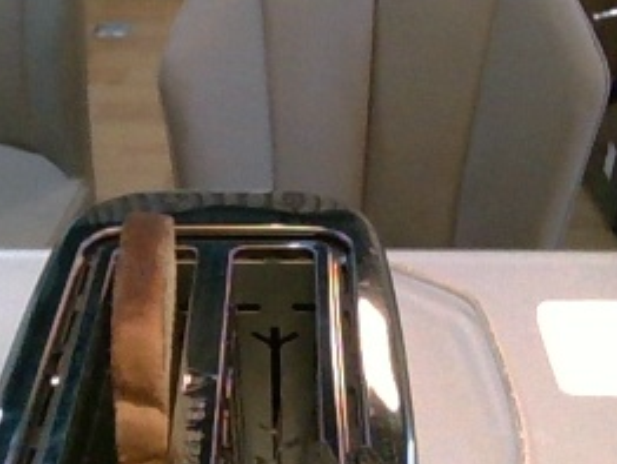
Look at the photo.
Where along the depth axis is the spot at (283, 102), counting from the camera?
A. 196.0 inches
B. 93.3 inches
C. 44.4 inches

C.

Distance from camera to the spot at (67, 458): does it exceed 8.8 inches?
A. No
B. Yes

B.

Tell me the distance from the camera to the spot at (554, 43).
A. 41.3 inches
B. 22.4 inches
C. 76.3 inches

A.

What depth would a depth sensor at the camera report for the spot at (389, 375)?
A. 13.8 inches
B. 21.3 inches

A.

